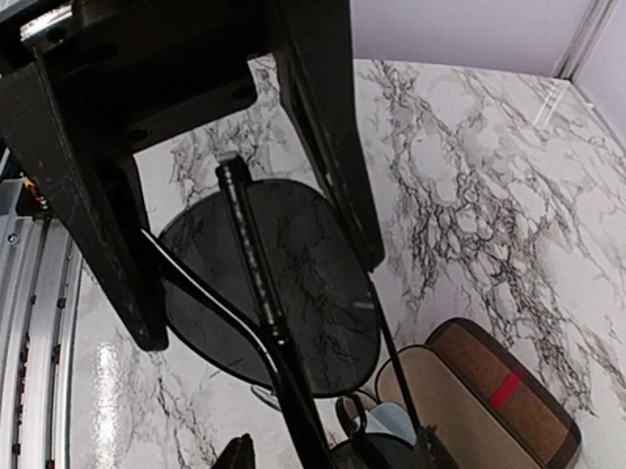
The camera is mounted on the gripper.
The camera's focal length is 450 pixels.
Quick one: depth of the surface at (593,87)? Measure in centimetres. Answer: 65.5
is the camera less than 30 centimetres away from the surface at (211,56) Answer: yes
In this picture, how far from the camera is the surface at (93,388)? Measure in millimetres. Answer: 298
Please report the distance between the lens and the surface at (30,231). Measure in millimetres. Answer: 369
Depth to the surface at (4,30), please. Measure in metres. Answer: 0.097
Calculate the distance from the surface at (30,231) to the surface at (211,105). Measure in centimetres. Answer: 32.3
